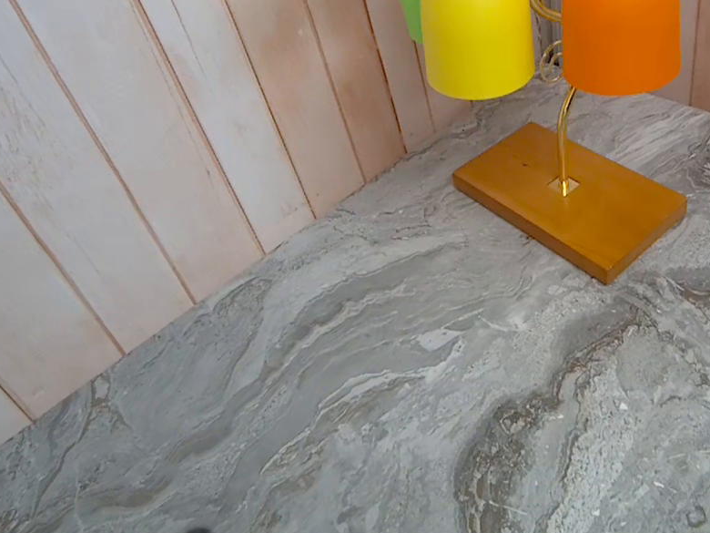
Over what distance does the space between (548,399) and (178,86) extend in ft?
1.310

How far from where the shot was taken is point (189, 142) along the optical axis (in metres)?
0.604

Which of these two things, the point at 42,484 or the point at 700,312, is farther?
the point at 42,484

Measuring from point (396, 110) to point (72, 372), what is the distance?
0.388m

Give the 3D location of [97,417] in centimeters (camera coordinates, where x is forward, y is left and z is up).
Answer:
(57.4, 19.0, -10.8)

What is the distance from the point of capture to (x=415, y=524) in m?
0.421

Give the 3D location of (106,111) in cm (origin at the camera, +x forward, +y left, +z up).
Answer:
(55.7, 18.9, 12.0)

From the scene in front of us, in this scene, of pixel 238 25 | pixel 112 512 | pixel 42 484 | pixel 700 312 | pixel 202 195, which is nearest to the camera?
pixel 700 312

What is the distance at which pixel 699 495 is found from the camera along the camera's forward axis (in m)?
0.364

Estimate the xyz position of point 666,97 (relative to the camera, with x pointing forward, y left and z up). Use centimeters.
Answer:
(73.5, -41.5, 21.1)

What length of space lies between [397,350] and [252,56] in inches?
11.49

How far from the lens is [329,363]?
21.13 inches

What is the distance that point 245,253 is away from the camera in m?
0.677

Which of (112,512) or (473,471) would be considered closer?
(473,471)

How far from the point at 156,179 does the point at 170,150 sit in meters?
0.027

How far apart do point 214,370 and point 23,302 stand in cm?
15.2

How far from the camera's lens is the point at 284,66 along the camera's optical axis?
2.055 feet

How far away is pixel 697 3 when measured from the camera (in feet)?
2.091

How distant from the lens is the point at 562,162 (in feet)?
1.857

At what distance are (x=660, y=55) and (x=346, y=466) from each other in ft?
1.134

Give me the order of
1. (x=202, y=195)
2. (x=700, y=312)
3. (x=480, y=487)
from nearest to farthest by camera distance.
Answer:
(x=480, y=487)
(x=700, y=312)
(x=202, y=195)

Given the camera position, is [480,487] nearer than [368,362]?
Yes

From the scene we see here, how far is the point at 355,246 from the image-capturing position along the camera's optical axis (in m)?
0.631
